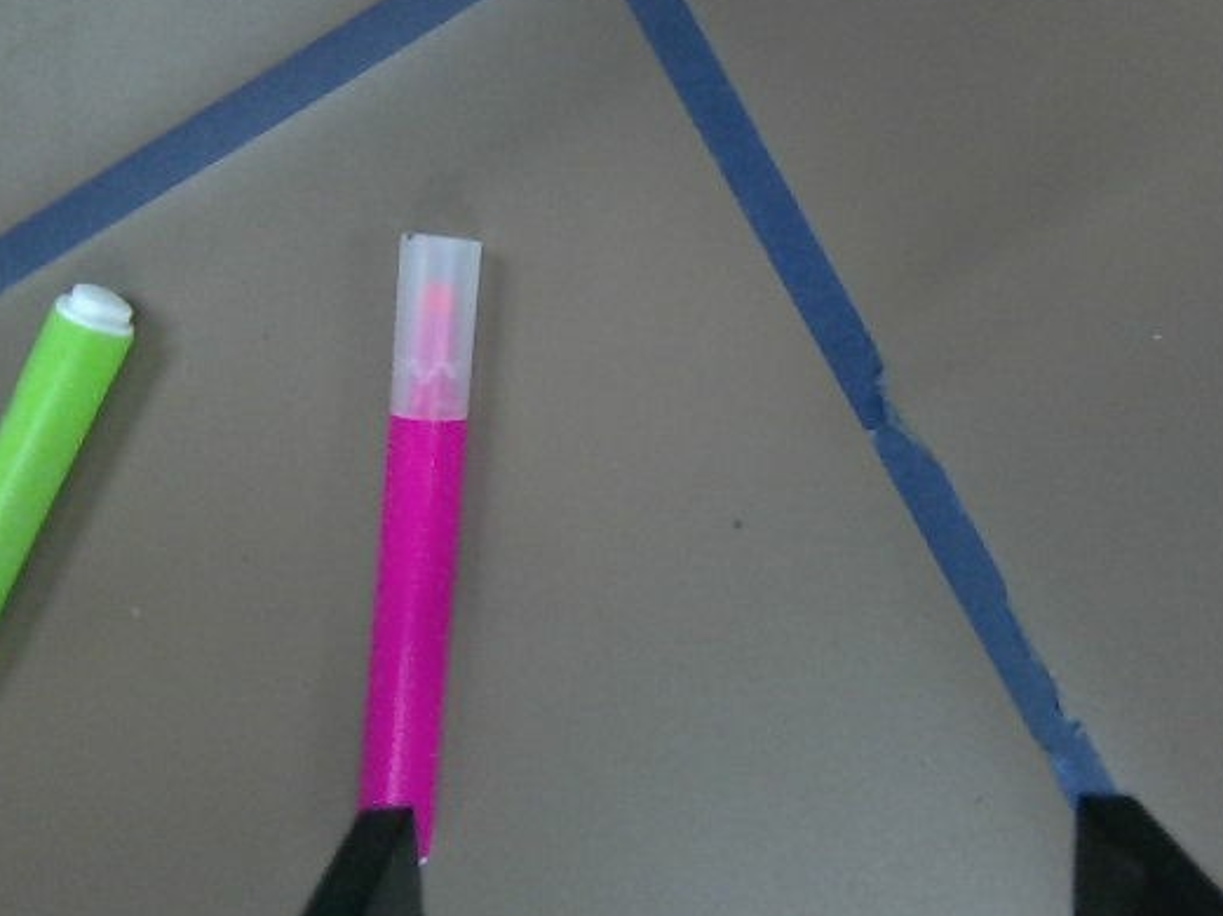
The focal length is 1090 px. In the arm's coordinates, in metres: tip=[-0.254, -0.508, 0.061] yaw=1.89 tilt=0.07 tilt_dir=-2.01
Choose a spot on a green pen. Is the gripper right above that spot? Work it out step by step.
Green pen: pixel (83, 341)
Where the gripper would land: (733, 695)
Offset right in the picture ≈ -0.125 m
Offset up in the picture ≈ 0.075 m
Picture right, in the arm's axes = (cos(yaw), sin(yaw)) = (cos(1.89), sin(1.89)) = (-0.314, 0.949)
Picture up, in the arm's axes = (-sin(yaw), cos(yaw)) = (-0.949, -0.314)
Move = offset right × picture right + offset up × picture up = -0.125 × (-0.314, 0.949) + 0.075 × (-0.949, -0.314) = (-0.032, -0.142) m
Goal = tip + move = (-0.254, -0.508) + (-0.032, -0.142) = (-0.286, -0.650) m
Distance to move = √((-0.032)² + (-0.142)²) = 0.146 m
Lined up (within 0.02 m)? 0.146 ≥ 0.02, so no
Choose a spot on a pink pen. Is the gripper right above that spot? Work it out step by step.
Pink pen: pixel (437, 268)
Where the gripper would land: (733, 695)
Offset right in the picture ≈ -0.055 m
Offset up in the picture ≈ 0.087 m
Picture right, in the arm's axes = (cos(yaw), sin(yaw)) = (cos(1.89), sin(1.89)) = (-0.314, 0.949)
Picture up, in the arm's axes = (-sin(yaw), cos(yaw)) = (-0.949, -0.314)
Move = offset right × picture right + offset up × picture up = -0.055 × (-0.314, 0.949) + 0.087 × (-0.949, -0.314) = (-0.065, -0.080) m
Goal = tip + move = (-0.254, -0.508) + (-0.065, -0.080) = (-0.319, -0.588) m
Distance to move = √((-0.065)² + (-0.080)²) = 0.103 m
Lined up (within 0.02 m)? 0.103 ≥ 0.02, so no
